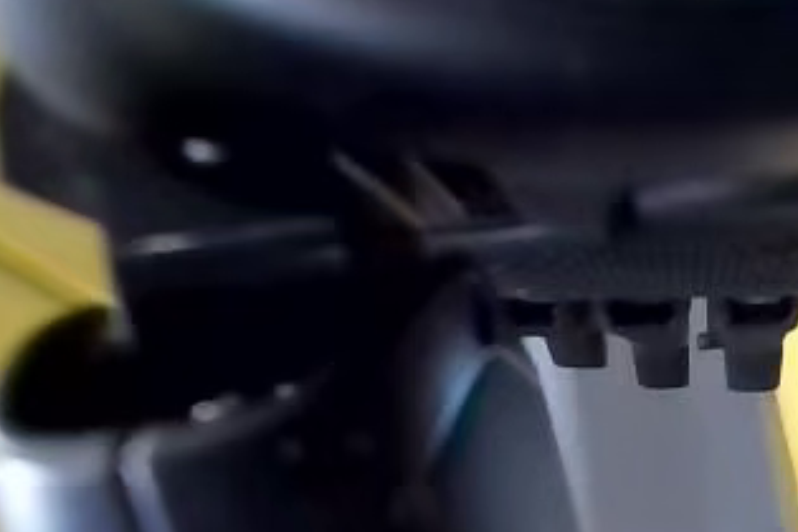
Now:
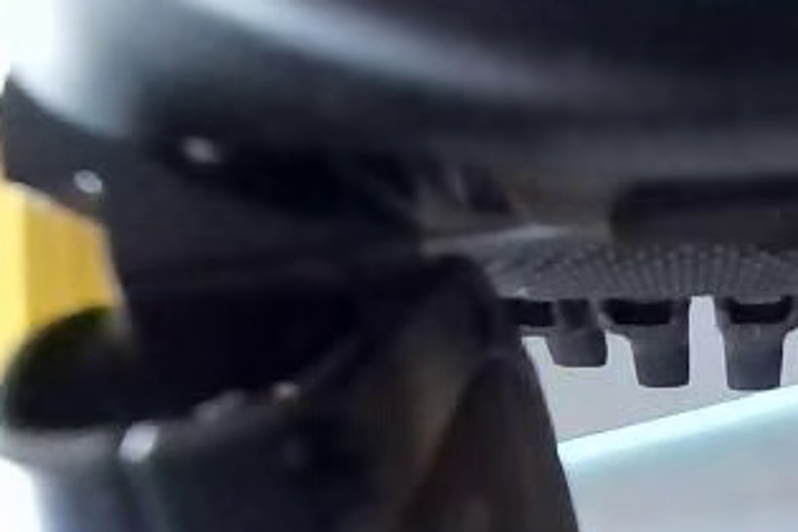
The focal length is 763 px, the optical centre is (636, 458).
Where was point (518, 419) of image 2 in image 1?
on the gripper
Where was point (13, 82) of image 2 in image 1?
on the gripper
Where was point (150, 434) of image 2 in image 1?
on the gripper
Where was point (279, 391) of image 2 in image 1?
on the gripper
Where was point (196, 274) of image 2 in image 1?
on the gripper
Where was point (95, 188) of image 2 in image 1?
on the gripper
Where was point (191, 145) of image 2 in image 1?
on the gripper
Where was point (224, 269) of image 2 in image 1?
on the gripper
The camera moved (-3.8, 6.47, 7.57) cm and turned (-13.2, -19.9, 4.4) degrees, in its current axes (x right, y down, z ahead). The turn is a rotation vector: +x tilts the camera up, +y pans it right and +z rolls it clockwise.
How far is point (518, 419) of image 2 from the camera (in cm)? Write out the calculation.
Match in image 1: it moves with the camera, so can't triangulate
Depth by eye ≈ 6.5 cm
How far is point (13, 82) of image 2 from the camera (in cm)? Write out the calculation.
Match in image 1: it moves with the camera, so can't triangulate
Depth by eye ≈ 5.2 cm
